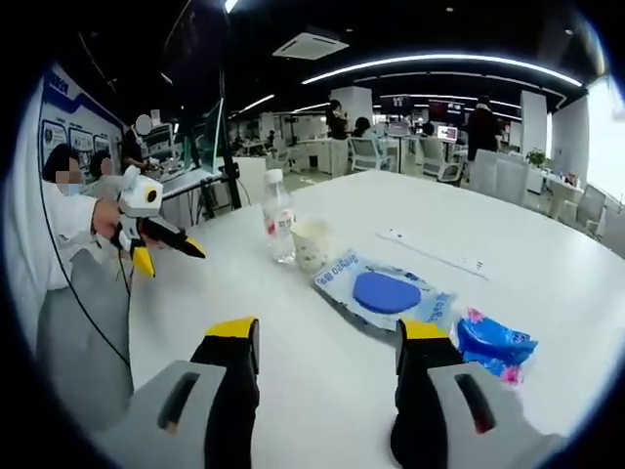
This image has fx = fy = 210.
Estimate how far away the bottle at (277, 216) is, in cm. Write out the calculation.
Physical size ≈ 5.4 cm
Edges: (263, 218), (293, 214)
Apparent size = sqrt((293 - 263)^2 + (218 - 214)^2) = 30 px
Distance from the camera = focal length * physical size / apparent size = 210 * 5.4 / 30 = 37.8 cm
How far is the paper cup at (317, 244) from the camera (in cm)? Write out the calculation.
Physical size ≈ 6.2 cm
Edges: (296, 249), (333, 242)
Apparent size = sqrt((333 - 296)^2 + (249 - 242)^2) = 38 px
Distance from the camera = focal length * physical size / apparent size = 210 * 6.2 / 38 = 34.3 cm
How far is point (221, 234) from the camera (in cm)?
52.9
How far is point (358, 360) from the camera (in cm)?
20.7
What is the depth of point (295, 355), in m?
0.219
